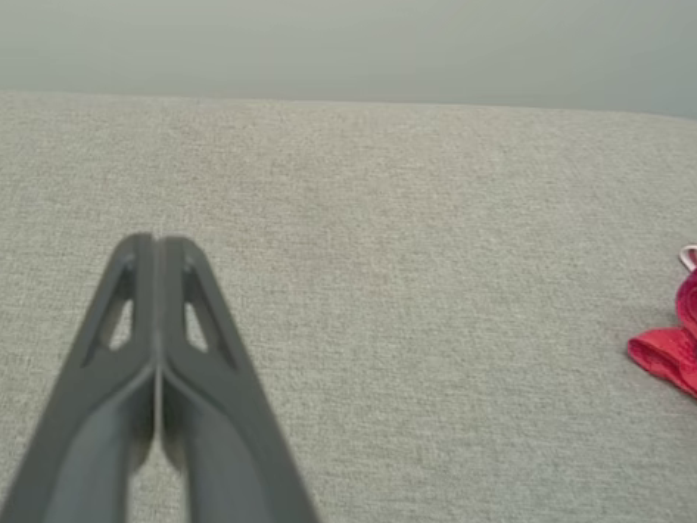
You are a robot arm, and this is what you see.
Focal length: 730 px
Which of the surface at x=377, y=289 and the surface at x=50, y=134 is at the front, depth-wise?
Should be the surface at x=377, y=289.
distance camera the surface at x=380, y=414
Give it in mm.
Maybe 294 mm.
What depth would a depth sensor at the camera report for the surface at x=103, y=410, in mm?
Maybe 73 mm.
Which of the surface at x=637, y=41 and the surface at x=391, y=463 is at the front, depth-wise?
The surface at x=391, y=463 is nearer.
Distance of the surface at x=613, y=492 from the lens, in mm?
Around 292 mm.
